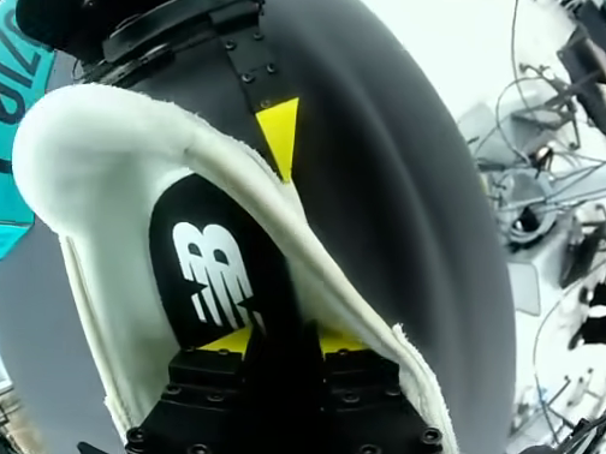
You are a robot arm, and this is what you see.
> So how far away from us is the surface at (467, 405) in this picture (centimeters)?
13.2 centimeters.
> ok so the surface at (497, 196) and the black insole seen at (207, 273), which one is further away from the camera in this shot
The surface at (497, 196).
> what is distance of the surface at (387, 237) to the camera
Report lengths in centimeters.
13.9 centimeters.
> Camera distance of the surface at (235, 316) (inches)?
4.2 inches.
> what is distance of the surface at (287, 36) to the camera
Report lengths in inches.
5.9 inches.
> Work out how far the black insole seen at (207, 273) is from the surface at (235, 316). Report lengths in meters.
0.023 meters.
